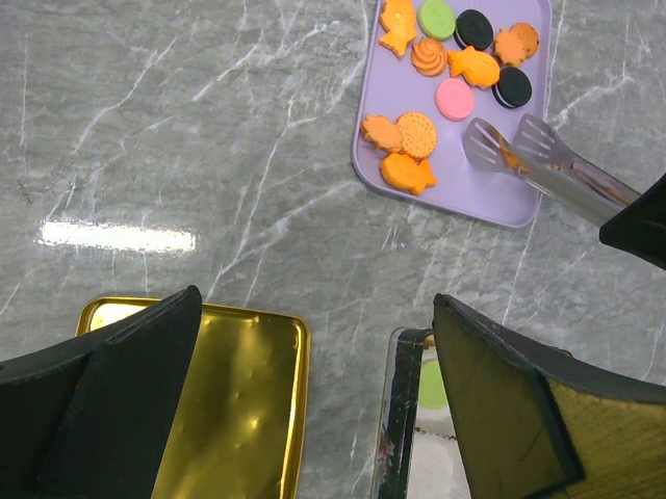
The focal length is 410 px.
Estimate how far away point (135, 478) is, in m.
0.103
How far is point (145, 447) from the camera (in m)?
0.107
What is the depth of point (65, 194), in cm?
30.6
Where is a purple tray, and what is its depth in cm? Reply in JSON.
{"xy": [458, 189], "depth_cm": 42.5}
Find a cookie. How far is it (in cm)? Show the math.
Position in the image: (455, 99)
Edge pixels: (454, 78), (454, 121)
Apparent size = 121 - 78 = 43 px
Real size ≈ 4.8 cm
Depth = focal length · real size / apparent size = 410 · 4.8 / 43 = 45.8 cm
